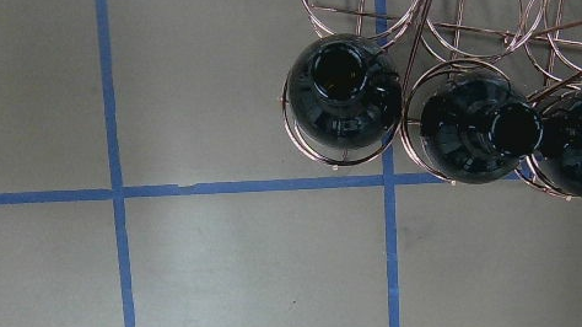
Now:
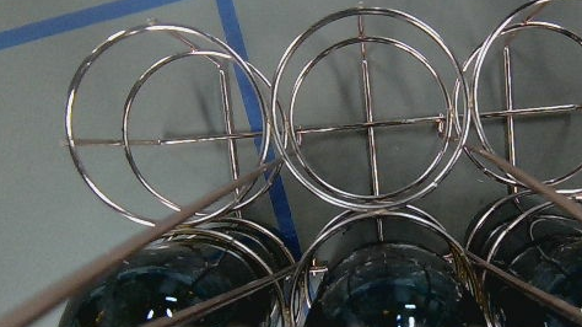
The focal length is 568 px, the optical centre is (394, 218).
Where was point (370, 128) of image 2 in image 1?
[457, 30]
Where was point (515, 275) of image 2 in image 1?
[550, 110]
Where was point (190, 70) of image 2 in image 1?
out of view
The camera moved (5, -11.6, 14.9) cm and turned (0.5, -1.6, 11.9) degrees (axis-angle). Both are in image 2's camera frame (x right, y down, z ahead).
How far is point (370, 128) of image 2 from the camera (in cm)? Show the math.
Same point in image 1: (457, 30)
Lens distortion: small
Corrected for the turn = (457, 30) rotated by (-0.5, 1.6, -11.9) degrees = (433, 24)
Disparity in y = 24 - 128 = -104 px
Pixels from centre = 24 - 218 = -194 px
Depth = (focal length · move down - pixels from centre · move ahead) / disparity = (568 · (-11.6) - (-194) · 14.9) / (-104) = (-6588.8 - (-2890.6)) / (-104) = -3698.2 / (-104) = 35.6 cm
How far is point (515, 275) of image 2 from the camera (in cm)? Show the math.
Same point in image 1: (550, 110)
Lens distortion: small
Corrected for the turn = (550, 110) rotated by (-0.5, 1.6, -11.9) degrees = (541, 83)
Disparity in y = 83 - 275 = -192 px
Pixels from centre = 83 - 218 = -135 px
Depth = (focal length · move down - pixels from centre · move ahead) / disparity = (568 · (-11.6) - (-135) · 14.9) / (-192) = (-6588.8 - (-2011.5)) / (-192) = -4577.3 / (-192) = 23.8 cm
